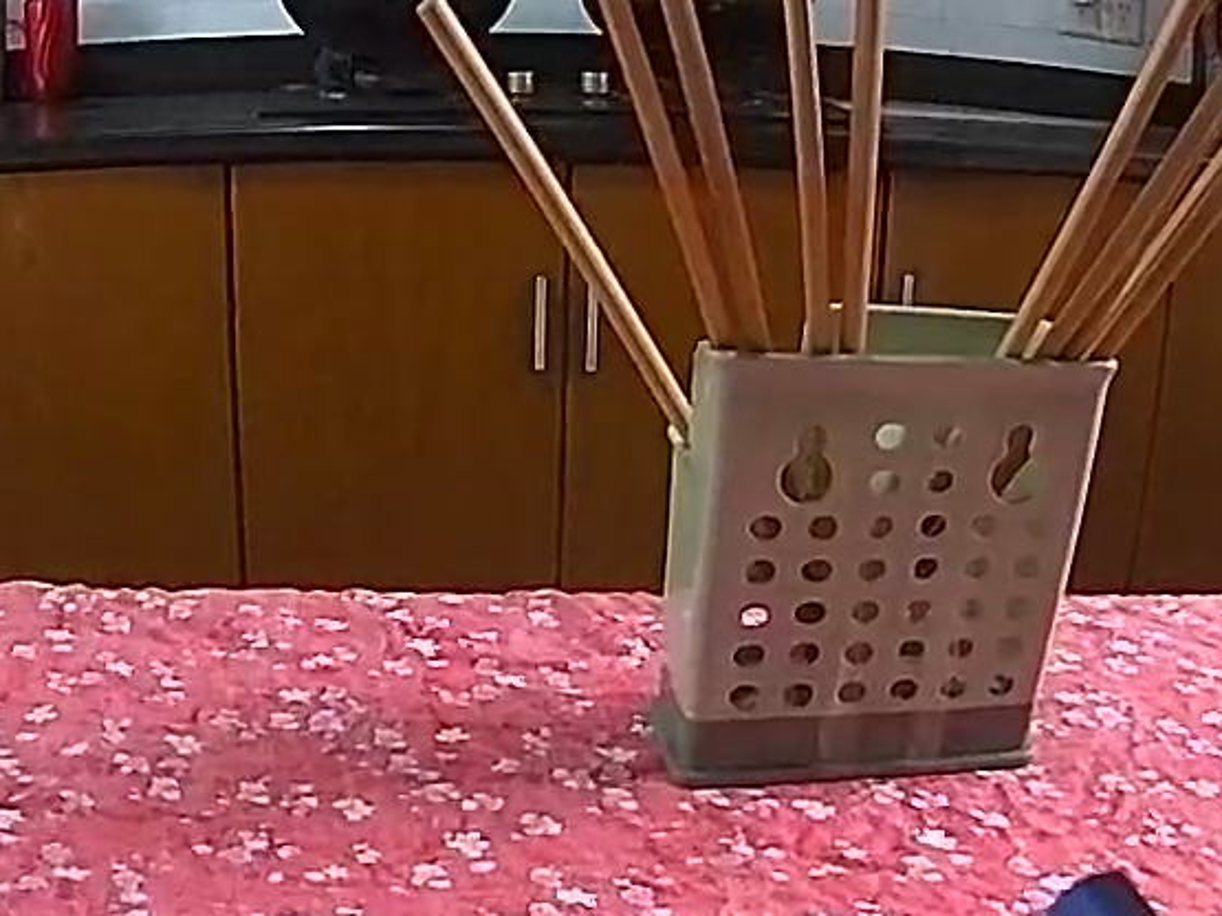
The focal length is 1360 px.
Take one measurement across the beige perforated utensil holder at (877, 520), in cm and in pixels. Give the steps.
True size ~ 15.2 cm
Edge pixels: (861, 777), (903, 309)
Size in pixels = sqrt((903 - 861)**2 + (777 - 309)**2) = 470 px
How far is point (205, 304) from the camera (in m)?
1.465
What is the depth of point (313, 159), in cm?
142.2
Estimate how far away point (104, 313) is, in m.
1.457
